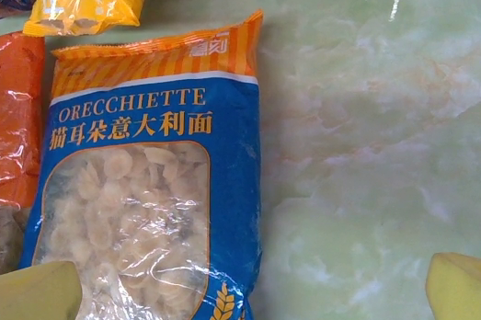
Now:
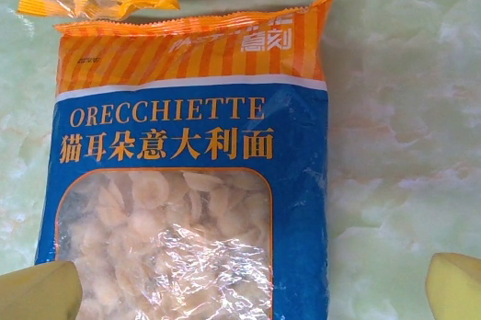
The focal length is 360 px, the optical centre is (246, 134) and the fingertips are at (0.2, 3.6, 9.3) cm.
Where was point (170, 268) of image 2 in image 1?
[130, 224]
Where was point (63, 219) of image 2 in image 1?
[49, 193]
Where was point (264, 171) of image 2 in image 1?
[204, 143]
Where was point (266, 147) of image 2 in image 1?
[206, 125]
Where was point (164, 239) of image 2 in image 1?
[126, 200]
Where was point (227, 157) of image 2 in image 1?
[176, 134]
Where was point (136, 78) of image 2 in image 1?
[111, 82]
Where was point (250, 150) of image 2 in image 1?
[194, 127]
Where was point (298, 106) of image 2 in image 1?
[232, 94]
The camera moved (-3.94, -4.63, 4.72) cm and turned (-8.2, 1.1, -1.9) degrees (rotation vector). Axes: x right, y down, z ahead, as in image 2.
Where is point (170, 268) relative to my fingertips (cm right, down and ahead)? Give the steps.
Same point in image 1: (130, 224)
Lens distortion: small
With the camera's turn undone = (130, 224) rotated by (8.2, -1.1, 1.9) degrees = (123, 167)
Shift in y = 167 − 268 = -101 px
Pixels from centre = 167 − 134 = 33 px
Depth = (focal length × move down − pixels from centre × move ahead) / shift = (360 × (-4.63) − 33 × 4.72) / (-101) = (-1666.8 − 155.76) / (-101) = -1822.56 / (-101) = 18.0 cm
Right of the camera = (x − centre x) × depth / focal length = (170 − 246) × 18.0 / 360 = -3.8 cm
Down from the camera = (y − centre y) × depth / focal length = (268 − 134) × 18.0 / 360 = 6.7 cm
From the fingertips = (right, down, depth) − fingertips = (-3.8, 6.7, 18.0) − (0.2, 3.6, 9.3) = (-4.0, 3.1, 8.7) cm
Between the fingers? no
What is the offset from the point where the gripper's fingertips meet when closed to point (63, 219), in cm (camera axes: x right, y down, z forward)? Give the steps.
Same point in image 1: (49, 193)
Lens distortion: small
With the camera's turn undone = (49, 193) rotated by (8.2, -1.1, 1.9) degrees = (41, 135)
Shift in y = 135 − 219 = -84 px
Pixels from centre = 135 − 134 = 1 px
Depth = (focal length × move down − pixels from centre × move ahead) / shift = (360 × (-4.63) − 1 × 4.72) / (-84) = (-1666.8 − 4.72) / (-84) = -1671.52 / (-84) = 19.9 cm
Right of the camera = (x − centre x) × depth / focal length = (63 − 246) × 19.9 / 360 = -10.1 cm
Down from the camera = (y − centre y) × depth / focal length = (219 − 134) × 19.9 / 360 = 4.7 cm
From the fingertips = (right, down, depth) − fingertips = (-10.1, 4.7, 19.9) − (0.2, 3.6, 9.3) = (-10.3, 1.1, 10.6) cm
Between the fingers? no
